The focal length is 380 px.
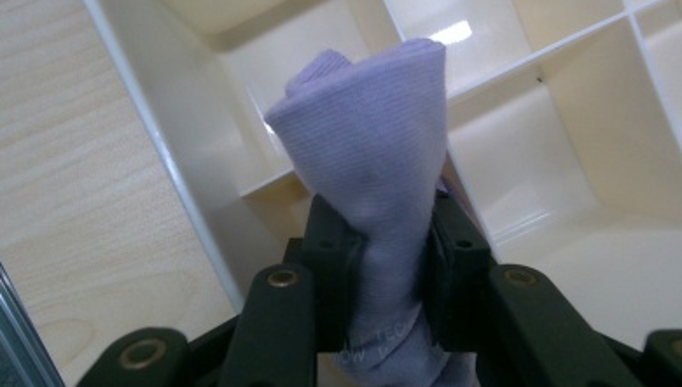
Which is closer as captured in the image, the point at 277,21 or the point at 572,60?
the point at 572,60

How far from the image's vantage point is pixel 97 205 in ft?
0.503

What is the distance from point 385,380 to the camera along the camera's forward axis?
3.60 inches

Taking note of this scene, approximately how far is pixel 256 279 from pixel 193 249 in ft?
0.310

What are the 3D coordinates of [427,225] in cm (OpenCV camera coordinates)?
(2.0, 0.7, 8.8)

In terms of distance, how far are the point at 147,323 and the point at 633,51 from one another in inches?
7.55

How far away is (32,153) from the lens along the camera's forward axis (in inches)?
6.00

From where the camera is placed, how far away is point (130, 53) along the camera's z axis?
75mm

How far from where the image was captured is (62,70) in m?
0.150

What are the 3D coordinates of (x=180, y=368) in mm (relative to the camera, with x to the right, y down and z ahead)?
(-23, 26, 55)

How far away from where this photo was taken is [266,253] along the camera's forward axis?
0.093 meters

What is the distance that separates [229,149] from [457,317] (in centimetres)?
7.7

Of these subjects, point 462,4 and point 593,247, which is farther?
point 462,4

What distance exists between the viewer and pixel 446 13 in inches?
5.67

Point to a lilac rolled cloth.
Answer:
(371,149)

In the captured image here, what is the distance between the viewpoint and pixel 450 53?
145mm

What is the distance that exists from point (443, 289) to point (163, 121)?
0.067 meters
